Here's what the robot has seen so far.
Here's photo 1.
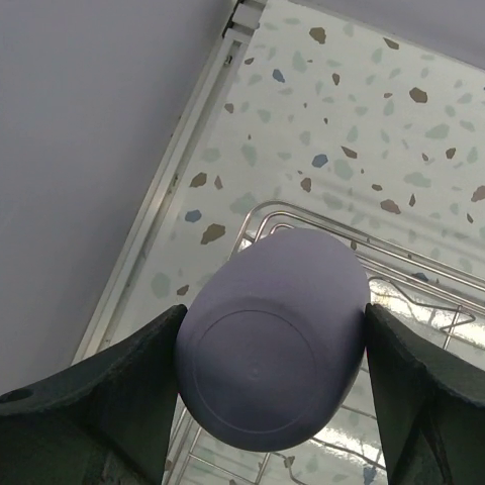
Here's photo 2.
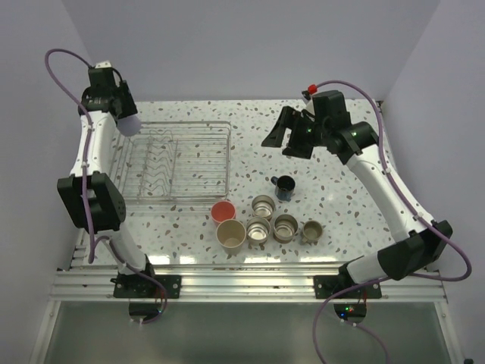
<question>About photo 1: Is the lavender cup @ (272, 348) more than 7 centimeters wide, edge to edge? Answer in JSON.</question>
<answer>{"value": false}</answer>
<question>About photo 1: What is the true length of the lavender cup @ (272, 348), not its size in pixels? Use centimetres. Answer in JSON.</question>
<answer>{"value_cm": 8.5}</answer>
